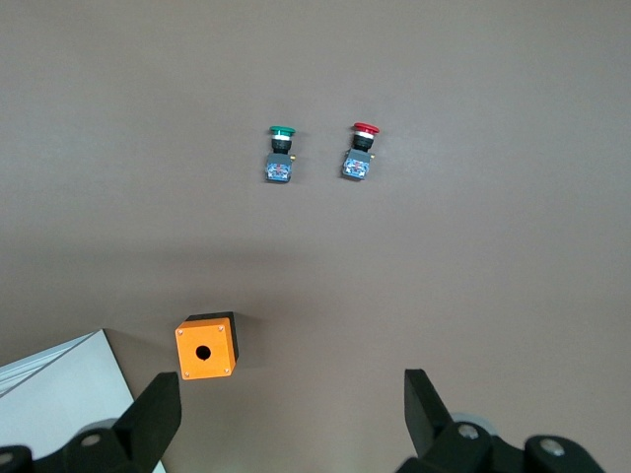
measured depth of the spot at pixel (108, 32): 21.8 inches
further back: the spot at pixel (289, 328) or the spot at pixel (418, 425): the spot at pixel (289, 328)
the spot at pixel (349, 317) distance to camera: 24.1 inches
farthest of the spot at pixel (449, 359) and the spot at pixel (414, 375): the spot at pixel (449, 359)
